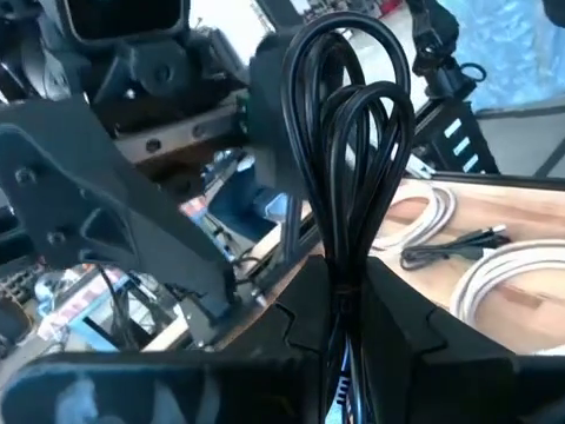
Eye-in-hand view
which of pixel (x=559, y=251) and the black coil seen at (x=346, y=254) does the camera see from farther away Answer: pixel (x=559, y=251)
